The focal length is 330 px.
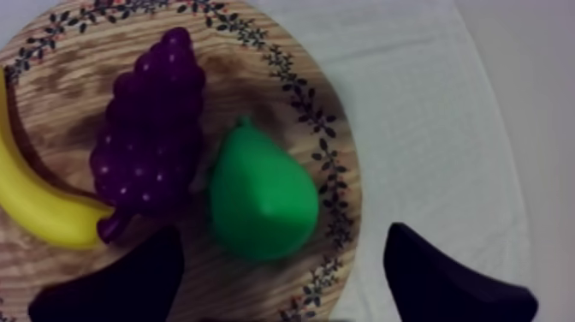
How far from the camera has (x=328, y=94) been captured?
0.759ft

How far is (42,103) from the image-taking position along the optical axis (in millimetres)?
173

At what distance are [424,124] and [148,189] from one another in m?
0.222

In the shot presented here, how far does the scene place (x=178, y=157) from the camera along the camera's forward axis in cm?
16.4

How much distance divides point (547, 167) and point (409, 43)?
0.203 metres

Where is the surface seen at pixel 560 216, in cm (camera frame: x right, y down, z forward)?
(29.5, 6.0, 28.3)

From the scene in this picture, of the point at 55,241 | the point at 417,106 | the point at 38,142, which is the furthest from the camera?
the point at 417,106

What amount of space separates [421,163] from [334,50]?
118 millimetres

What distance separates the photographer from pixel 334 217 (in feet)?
0.741

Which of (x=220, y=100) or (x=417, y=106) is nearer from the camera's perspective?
(x=220, y=100)

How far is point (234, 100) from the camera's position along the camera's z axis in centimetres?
21.6

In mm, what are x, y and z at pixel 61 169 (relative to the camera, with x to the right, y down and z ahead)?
(-153, 4, 177)

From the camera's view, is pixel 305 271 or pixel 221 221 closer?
pixel 221 221

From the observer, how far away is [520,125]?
0.298 metres

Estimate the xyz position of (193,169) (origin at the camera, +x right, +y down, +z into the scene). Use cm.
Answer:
(-5.7, 0.4, 17.8)

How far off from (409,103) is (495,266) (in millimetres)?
202

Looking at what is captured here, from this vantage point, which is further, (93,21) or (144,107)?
(93,21)

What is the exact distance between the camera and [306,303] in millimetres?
214

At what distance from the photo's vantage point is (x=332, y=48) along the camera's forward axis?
0.805ft

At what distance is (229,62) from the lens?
21.5cm

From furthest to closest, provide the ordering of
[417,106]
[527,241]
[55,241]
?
[527,241] > [417,106] > [55,241]

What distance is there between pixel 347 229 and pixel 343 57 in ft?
0.425

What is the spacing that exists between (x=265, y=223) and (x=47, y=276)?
15.8cm
